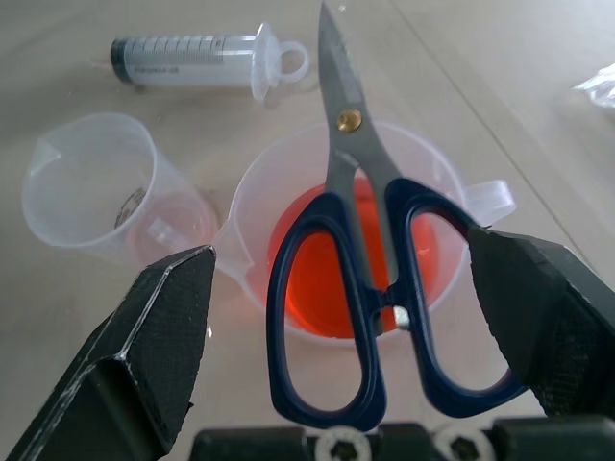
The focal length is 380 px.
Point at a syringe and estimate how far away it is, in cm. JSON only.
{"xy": [195, 60], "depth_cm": 26.1}
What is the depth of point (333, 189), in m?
0.123
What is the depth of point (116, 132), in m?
0.199
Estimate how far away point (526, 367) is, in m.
0.074
